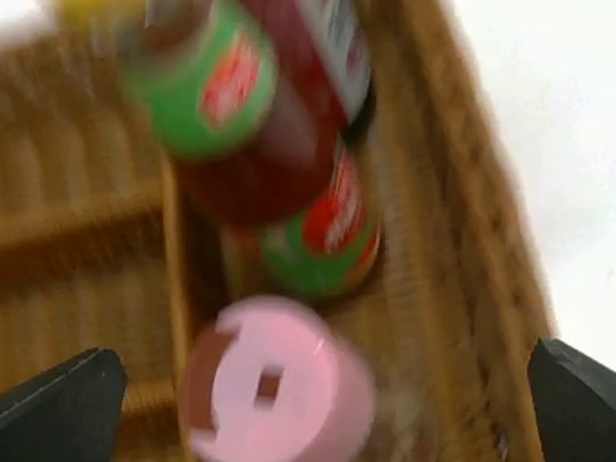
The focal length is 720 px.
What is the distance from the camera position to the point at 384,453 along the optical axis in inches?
10.07

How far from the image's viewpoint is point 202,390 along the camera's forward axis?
19.5cm

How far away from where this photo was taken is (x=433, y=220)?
0.31 metres

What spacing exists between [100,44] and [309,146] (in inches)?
3.02

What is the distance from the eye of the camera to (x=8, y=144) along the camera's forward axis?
1.304 ft

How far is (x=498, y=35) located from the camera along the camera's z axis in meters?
0.35

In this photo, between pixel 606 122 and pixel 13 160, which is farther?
pixel 13 160

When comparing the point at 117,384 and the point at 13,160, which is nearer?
the point at 117,384

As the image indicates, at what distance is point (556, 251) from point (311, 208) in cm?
12.5

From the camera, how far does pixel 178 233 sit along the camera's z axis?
0.933 feet

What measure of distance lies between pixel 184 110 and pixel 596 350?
0.19 m

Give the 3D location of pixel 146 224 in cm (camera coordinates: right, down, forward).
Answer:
(-7.1, -0.2, 31.9)

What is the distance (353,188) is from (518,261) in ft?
0.21

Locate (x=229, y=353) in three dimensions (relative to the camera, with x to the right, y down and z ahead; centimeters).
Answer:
(-2.1, 3.4, 19.7)

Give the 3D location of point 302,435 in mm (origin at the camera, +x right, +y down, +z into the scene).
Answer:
(-1, 53, 182)

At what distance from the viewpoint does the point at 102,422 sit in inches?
5.40

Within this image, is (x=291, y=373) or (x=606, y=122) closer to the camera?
(x=291, y=373)

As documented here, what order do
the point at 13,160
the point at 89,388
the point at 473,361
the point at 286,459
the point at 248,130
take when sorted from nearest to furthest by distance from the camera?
the point at 89,388 < the point at 286,459 < the point at 248,130 < the point at 473,361 < the point at 13,160

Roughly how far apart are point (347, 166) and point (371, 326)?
0.257 ft

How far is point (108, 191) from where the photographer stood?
1.209ft

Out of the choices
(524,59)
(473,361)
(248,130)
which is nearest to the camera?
(248,130)

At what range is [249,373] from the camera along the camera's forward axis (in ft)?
0.63

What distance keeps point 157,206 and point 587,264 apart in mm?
183
